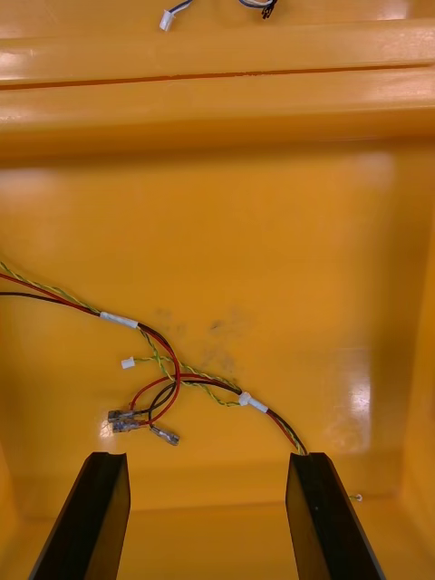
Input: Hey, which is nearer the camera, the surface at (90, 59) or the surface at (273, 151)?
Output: That's the surface at (90, 59).
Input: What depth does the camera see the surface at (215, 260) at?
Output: Depth: 221mm.
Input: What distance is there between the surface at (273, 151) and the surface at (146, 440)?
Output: Looks like 212mm.
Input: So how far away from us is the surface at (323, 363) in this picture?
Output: 244mm.
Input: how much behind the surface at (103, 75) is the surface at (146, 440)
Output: I'd say 123mm.
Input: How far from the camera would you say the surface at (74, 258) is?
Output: It's about 217mm away.
